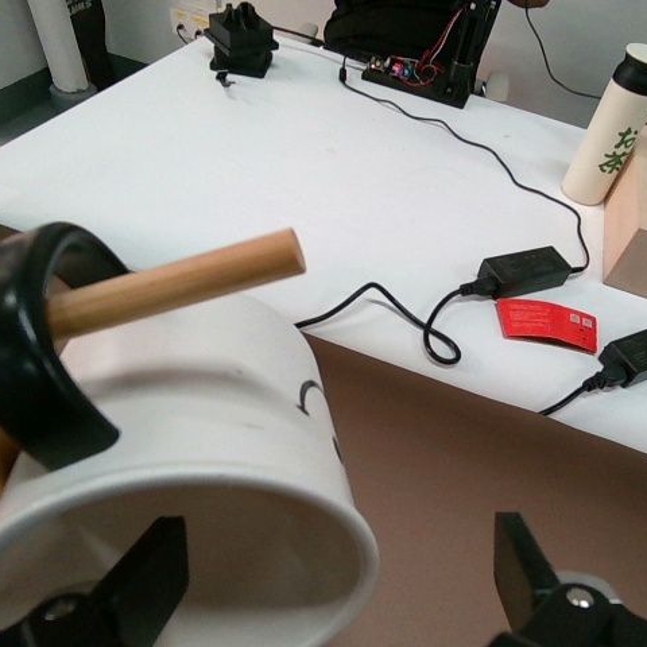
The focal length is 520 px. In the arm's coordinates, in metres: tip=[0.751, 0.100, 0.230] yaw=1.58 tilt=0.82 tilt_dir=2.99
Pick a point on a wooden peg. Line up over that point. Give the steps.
Wooden peg: pixel (182, 279)
Where the gripper would land: (343, 526)
Offset right in the picture ≈ -0.043 m
Offset up in the picture ≈ 0.015 m
Picture right, in the arm's axes = (cos(yaw), sin(yaw)) = (cos(1.58), sin(1.58)) = (-0.009, 1.000)
Picture up, in the arm's axes = (-sin(yaw), cos(yaw)) = (-1.000, -0.009)
Move = offset right × picture right + offset up × picture up = -0.043 × (-0.009, 1.000) + 0.015 × (-1.000, -0.009) = (-0.015, -0.043) m
Target = tip + move = (0.751, 0.100) + (-0.015, -0.043) = (0.736, 0.057) m
Length of the move = √((-0.015)² + (-0.043)²) = 0.046 m
Lined up to begin with (within 0.02 m)? 0.046 ≥ 0.02, so no
